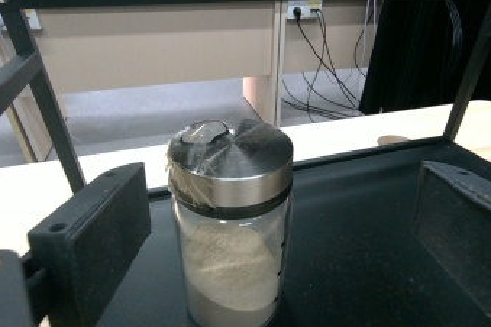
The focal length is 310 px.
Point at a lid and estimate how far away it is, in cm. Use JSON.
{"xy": [229, 162], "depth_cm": 12.5}
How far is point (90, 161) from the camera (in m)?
0.340
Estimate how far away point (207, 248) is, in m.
0.137
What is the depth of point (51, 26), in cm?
121.1
